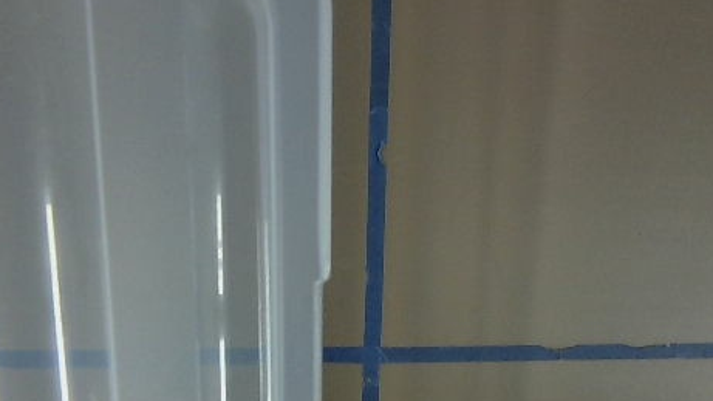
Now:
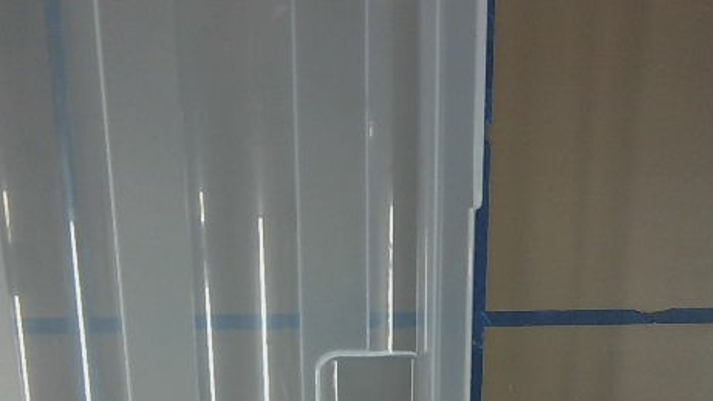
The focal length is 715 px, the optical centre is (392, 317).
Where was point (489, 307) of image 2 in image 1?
[385, 342]
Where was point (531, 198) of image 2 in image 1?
[431, 228]
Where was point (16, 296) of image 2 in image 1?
out of view
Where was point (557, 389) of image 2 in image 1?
out of view
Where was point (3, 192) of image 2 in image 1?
out of view
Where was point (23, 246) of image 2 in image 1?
out of view
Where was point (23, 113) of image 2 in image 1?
out of view
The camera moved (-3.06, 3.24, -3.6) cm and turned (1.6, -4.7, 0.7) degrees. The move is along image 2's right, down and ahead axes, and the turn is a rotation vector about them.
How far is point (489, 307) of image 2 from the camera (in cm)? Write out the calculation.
Same point in image 1: (385, 342)
Lens distortion: small
Without the rotation = (385, 342) rotated by (-1.6, 4.7, -0.7) degrees = (444, 362)
Parallax in y = 362 - 307 = 55 px
Pixels from centre = 362 - 317 = 45 px
Depth = (focal length × move down - pixels from centre × move ahead) / parallax = (715 × 3.24 - 45 × (-3.6)) / 55 = (2316.6 - (-162)) / 55 = 2478.6 / 55 = 45.1 cm
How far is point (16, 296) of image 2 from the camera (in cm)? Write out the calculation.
Same point in image 1: out of view, so can't triangulate
Depth ≈ 41.9 cm
